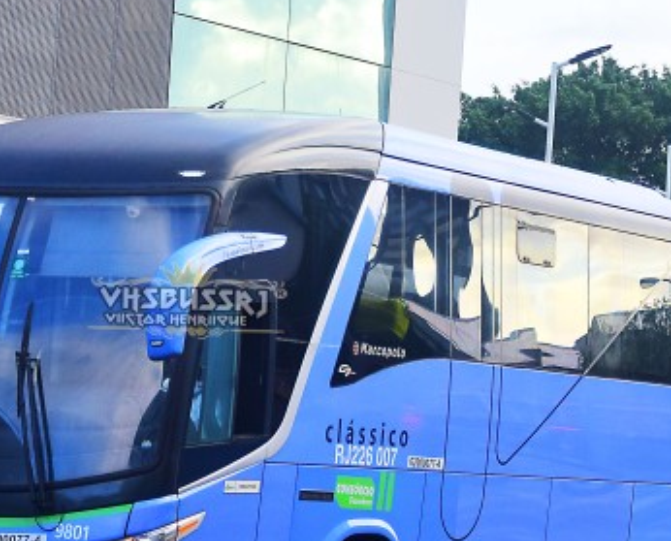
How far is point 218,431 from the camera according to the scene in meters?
12.9

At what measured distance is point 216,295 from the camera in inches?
509

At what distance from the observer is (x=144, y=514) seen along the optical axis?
1251 centimetres

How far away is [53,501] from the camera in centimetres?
1250

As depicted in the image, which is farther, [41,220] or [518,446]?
[518,446]

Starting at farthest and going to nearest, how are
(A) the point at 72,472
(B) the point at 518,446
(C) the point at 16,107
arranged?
(C) the point at 16,107 > (B) the point at 518,446 > (A) the point at 72,472

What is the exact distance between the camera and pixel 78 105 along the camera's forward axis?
105 ft

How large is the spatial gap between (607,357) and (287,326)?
416 centimetres

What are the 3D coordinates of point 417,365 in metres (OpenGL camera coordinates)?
(0.52, -0.60, -14.58)

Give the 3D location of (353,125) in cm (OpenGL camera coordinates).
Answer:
(11, 90, -1433)

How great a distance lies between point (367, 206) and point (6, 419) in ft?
9.06

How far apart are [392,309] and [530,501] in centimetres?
235

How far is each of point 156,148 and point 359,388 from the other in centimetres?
197

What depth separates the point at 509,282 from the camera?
51.4ft

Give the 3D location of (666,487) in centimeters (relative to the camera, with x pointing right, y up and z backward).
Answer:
(255, -168, -1776)

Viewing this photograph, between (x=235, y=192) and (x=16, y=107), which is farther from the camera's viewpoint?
(x=16, y=107)

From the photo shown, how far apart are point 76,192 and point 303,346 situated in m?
1.59

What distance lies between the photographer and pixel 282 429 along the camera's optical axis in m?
13.4

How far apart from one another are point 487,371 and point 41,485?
385cm

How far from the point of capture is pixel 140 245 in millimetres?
12984

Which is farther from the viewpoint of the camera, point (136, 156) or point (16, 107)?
point (16, 107)

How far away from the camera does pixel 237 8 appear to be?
34.6m

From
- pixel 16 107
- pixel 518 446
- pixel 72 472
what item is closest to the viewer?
pixel 72 472
